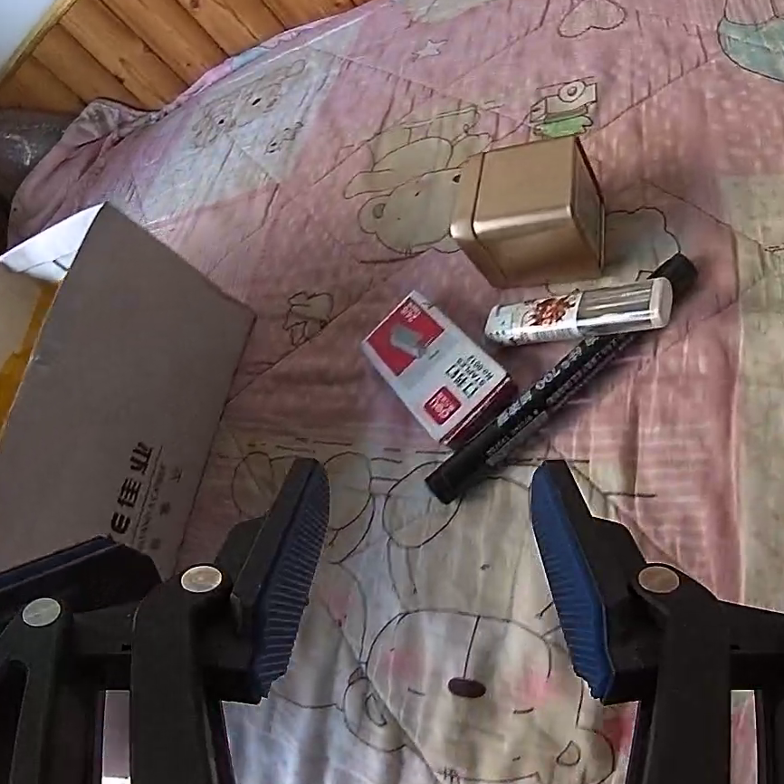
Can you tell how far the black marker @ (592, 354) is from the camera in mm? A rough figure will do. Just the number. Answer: 202
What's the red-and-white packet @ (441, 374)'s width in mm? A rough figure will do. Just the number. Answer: 38
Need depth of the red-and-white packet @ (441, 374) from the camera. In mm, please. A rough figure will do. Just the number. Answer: 227
